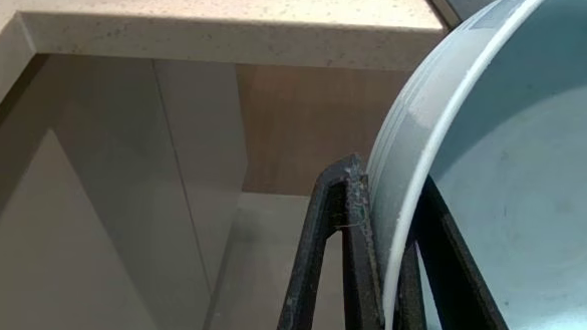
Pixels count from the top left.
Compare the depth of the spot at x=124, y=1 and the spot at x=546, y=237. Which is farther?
the spot at x=124, y=1
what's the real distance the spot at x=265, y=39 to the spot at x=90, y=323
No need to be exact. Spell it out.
three hundred seventy-nine millimetres
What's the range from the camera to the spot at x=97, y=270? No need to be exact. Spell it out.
six hundred ninety-six millimetres
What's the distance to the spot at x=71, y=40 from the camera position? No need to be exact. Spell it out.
five hundred ten millimetres
